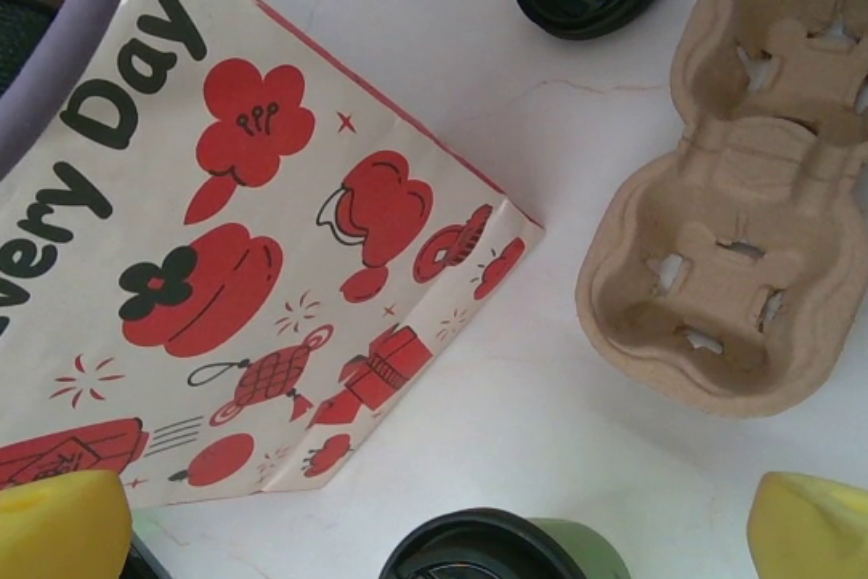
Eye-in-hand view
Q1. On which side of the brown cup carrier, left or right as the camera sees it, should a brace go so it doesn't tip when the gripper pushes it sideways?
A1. right

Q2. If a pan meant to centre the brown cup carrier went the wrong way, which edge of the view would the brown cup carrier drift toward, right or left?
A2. right

